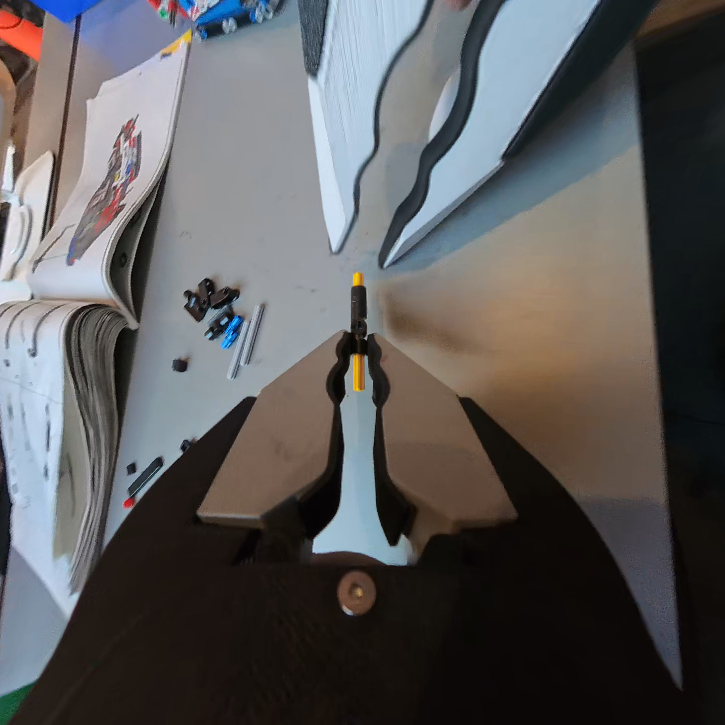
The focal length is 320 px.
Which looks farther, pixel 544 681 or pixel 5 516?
pixel 5 516

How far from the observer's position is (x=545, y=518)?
64 millimetres

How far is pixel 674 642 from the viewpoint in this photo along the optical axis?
0.096 meters

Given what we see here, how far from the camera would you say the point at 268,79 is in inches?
8.92

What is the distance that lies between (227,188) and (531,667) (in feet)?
0.927

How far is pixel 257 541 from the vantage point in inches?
2.39

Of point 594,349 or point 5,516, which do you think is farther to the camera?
point 5,516

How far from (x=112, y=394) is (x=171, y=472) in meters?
0.257

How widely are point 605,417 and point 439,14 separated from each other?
0.666 feet

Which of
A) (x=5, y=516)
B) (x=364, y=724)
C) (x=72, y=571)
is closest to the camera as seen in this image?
(x=364, y=724)

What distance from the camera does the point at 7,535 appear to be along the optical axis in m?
0.382

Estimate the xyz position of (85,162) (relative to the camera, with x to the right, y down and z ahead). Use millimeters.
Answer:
(-321, -231, 377)

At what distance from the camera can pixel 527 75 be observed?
3.78 inches

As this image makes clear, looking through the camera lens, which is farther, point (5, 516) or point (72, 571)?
point (5, 516)

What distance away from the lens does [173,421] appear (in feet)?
0.781

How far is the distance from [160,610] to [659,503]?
0.440 ft

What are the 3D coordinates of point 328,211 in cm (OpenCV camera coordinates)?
(-1.4, -6.3, 13.6)

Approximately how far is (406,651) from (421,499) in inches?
1.06

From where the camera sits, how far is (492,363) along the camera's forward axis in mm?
132

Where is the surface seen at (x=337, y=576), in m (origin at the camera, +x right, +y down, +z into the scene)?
(-0.004, 0.034, 0.051)

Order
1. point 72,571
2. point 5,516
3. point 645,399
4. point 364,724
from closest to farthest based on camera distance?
1. point 364,724
2. point 645,399
3. point 72,571
4. point 5,516

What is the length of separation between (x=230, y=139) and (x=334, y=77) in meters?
0.187

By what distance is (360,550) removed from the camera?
0.494ft
